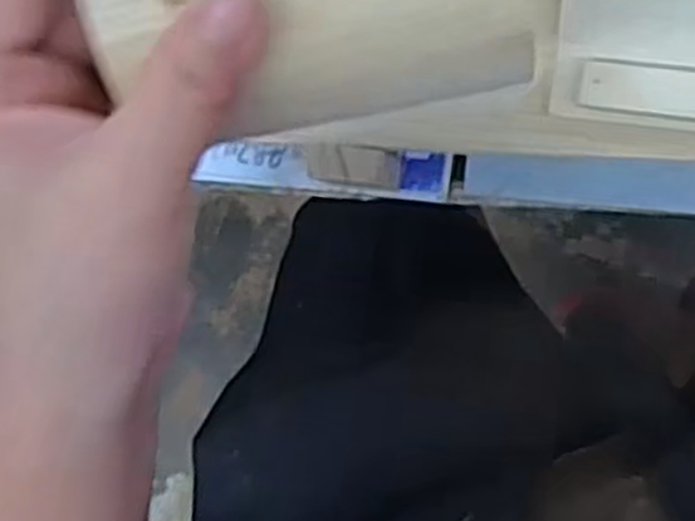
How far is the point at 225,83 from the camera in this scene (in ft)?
0.71

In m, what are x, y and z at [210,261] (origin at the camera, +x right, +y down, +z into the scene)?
(-0.154, 0.000, 1.126)

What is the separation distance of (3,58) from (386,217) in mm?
293

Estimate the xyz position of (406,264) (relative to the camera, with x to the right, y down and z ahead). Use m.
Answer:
(0.032, 0.002, 0.505)

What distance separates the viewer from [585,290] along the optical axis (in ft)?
3.34

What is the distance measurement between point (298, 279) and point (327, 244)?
1.20 inches

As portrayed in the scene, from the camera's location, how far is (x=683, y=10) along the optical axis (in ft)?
1.04

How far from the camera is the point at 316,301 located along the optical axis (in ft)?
1.73

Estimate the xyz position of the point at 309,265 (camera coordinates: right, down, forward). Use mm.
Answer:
(-20, 2, 545)

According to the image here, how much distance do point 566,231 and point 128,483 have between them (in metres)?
0.82

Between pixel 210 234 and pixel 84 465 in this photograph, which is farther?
pixel 210 234

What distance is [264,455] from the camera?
1.634 ft

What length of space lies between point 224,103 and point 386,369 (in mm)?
275

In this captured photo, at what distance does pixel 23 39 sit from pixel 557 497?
0.23 m

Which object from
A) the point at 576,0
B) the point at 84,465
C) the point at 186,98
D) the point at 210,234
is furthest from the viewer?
the point at 210,234

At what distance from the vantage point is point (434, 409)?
44.2 cm

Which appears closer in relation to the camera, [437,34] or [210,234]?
[437,34]

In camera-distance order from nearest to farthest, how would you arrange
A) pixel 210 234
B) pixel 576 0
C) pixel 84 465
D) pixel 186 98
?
pixel 186 98 → pixel 84 465 → pixel 576 0 → pixel 210 234

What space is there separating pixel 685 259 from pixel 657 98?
2.450 feet

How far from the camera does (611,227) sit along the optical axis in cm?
99.2

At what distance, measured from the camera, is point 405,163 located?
1.192ft

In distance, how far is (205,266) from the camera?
112.5 cm
